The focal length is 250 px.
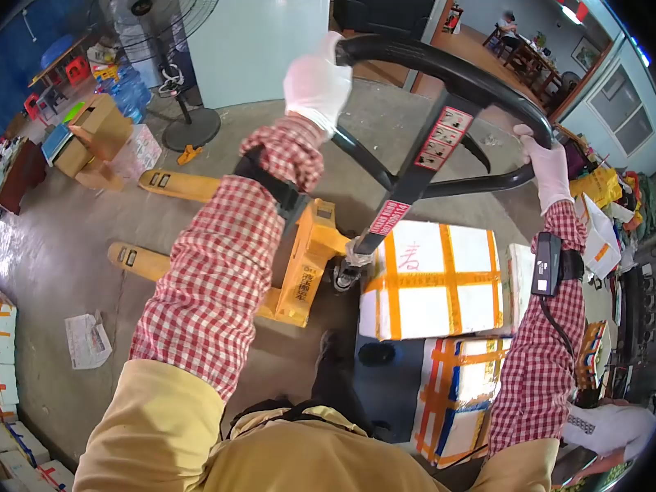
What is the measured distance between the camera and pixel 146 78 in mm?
1477

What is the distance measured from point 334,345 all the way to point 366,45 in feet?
3.903

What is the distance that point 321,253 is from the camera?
3.088ft

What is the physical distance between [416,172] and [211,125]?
1.674 metres

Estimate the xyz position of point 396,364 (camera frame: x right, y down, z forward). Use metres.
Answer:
(0.356, 0.595, 1.151)

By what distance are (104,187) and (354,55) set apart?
6.246 ft

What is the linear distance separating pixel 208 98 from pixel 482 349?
2.276 metres

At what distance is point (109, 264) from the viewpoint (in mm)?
1053

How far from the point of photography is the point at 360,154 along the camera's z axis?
1.207ft

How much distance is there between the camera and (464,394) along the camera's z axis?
30.79 inches

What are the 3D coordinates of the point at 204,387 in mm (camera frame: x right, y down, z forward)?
(-91, 106, 151)

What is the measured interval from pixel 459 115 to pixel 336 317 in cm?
110.2

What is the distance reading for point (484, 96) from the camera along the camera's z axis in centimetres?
20.9

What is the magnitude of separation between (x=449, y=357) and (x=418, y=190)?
843mm

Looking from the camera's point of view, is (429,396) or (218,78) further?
(218,78)

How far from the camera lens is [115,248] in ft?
3.622

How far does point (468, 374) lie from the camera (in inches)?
31.68

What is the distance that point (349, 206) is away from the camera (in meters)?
1.346

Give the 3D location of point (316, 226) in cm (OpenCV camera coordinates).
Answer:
(-4.3, -7.2, 94.8)
